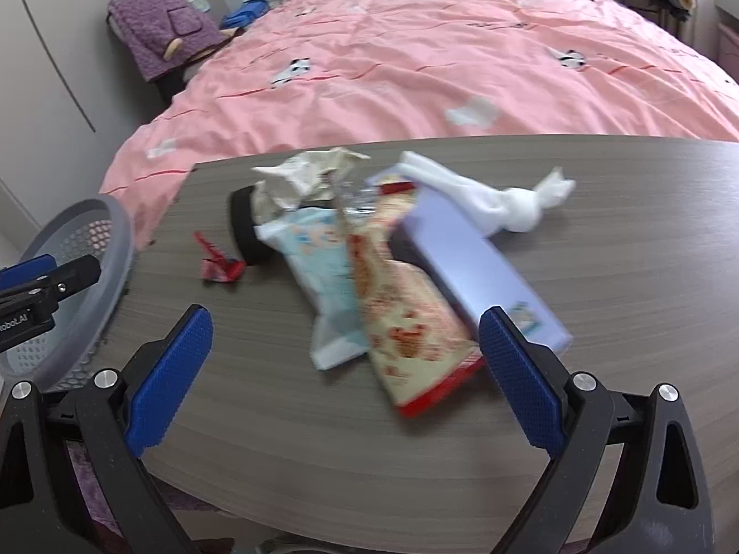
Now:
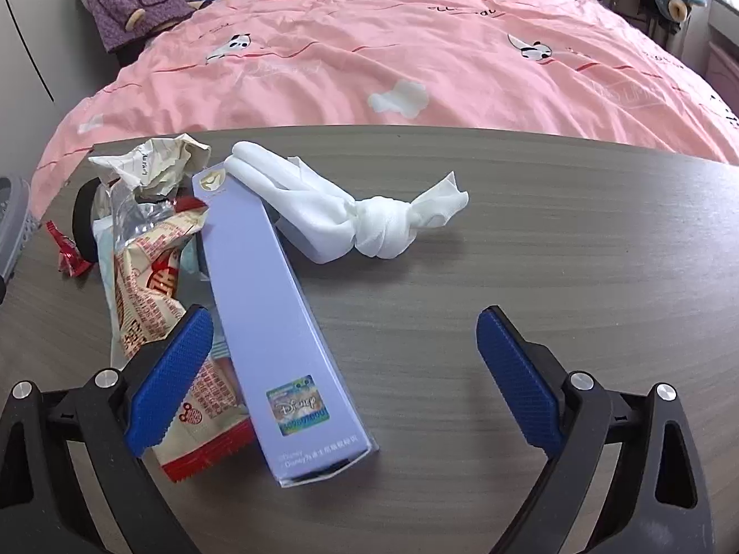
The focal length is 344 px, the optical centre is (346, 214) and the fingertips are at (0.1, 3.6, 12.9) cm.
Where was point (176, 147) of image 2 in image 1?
[334, 158]
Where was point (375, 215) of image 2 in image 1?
[519, 200]
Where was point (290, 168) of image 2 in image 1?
[443, 169]
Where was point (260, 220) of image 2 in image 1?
[448, 209]
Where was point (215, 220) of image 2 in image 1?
[424, 214]
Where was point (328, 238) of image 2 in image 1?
[489, 218]
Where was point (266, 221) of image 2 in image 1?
[451, 209]
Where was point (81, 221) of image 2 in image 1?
[242, 227]
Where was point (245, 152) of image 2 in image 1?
[411, 158]
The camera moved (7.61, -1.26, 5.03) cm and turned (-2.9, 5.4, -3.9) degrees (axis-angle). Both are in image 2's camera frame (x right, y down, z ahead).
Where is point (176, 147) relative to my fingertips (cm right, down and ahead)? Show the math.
In image 1: (334, 158)
Lens distortion: too large to triangulate
Estimated depth ≈ 18.3 cm
Right of the camera ≈ -10.1 cm
Down from the camera ≈ -4.0 cm
From the fingertips = (right, down, depth) - fingertips = (-10.1, -4.0, 18.3) - (0.1, 3.6, 12.9) = (-10.2, -7.6, 5.4) cm
Is that point where the fingertips would close? no
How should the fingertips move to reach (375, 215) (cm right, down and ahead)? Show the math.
In image 1: (519, 200)
Lens distortion: too large to triangulate
Estimated depth ≈ 15.6 cm
Right of the camera = (x - centre x) * depth / focal length = (375 - 346) * 15.6 / 344 = 1.3 cm
Down from the camera = (y - centre y) * depth / focal length = (215 - 214) * 15.6 / 344 = 0.0 cm
From the fingertips = (right, down, depth) - fingertips = (1.3, 0.0, 15.6) - (0.1, 3.6, 12.9) = (1.2, -3.6, 2.7) cm
Is that point where the fingertips would close? no
